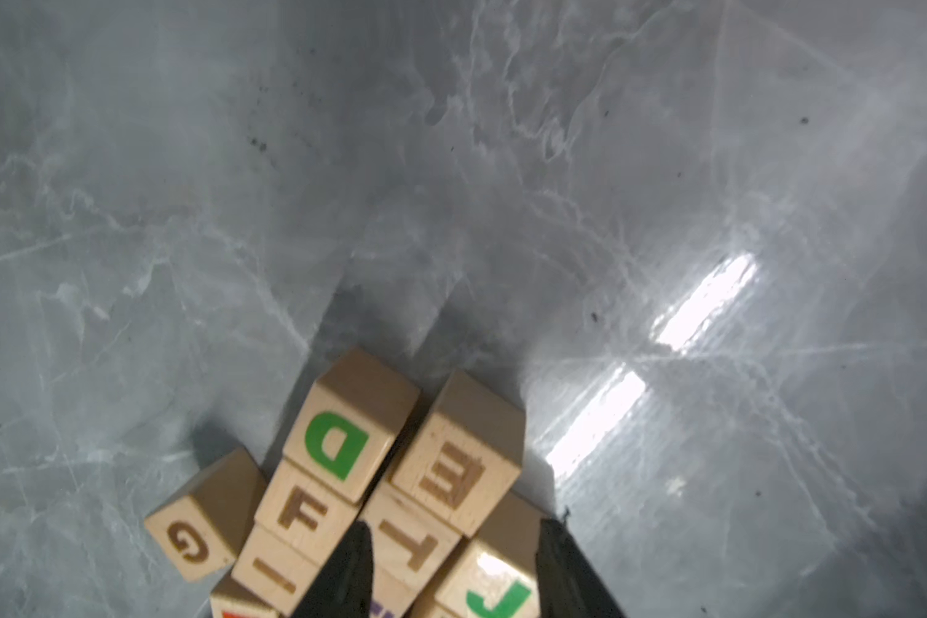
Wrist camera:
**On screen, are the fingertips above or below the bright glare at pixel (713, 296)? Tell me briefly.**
The fingertips appear below the bright glare at pixel (713, 296) in the 2D image.

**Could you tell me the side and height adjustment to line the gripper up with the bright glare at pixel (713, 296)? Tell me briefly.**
The move is 0.079 m right and 0.037 m up.

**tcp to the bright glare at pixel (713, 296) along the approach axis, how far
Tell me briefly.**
About 0.048 m along the axis.

